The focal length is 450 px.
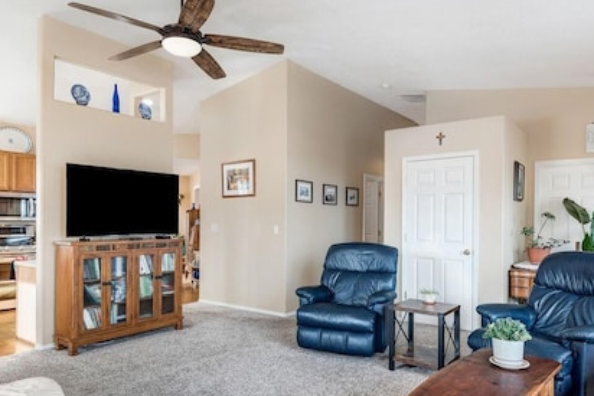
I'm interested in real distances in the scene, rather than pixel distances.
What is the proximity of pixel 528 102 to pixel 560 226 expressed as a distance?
5.30ft

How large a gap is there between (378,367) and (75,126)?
3713mm

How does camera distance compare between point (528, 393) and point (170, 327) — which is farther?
point (170, 327)

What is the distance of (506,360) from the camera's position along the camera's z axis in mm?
2188

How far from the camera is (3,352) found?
4.12 m

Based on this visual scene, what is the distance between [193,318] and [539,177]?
4705 mm

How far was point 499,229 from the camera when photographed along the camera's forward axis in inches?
188

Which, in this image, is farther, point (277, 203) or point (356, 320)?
point (277, 203)

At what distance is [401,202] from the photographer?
17.9 feet

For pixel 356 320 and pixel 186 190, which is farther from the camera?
pixel 186 190

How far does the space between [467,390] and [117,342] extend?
363 centimetres

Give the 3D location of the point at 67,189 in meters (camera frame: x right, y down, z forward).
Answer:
(-2.20, -0.07, 4.32)

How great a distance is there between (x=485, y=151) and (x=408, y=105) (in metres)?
2.68

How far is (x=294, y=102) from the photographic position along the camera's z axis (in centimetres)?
580

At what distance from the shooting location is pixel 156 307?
4709 mm

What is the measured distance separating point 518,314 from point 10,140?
23.5 ft

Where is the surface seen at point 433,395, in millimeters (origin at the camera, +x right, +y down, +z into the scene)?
(585, 850, 1841)

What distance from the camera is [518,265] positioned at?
16.0ft

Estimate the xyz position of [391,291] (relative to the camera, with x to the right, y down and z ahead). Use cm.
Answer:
(86, 86, 399)

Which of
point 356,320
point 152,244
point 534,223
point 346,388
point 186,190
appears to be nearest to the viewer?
point 346,388

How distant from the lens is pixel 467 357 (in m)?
2.35

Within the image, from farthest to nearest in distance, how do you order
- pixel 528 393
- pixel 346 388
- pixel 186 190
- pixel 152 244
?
pixel 186 190, pixel 152 244, pixel 346 388, pixel 528 393

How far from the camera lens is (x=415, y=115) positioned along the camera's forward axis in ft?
26.3
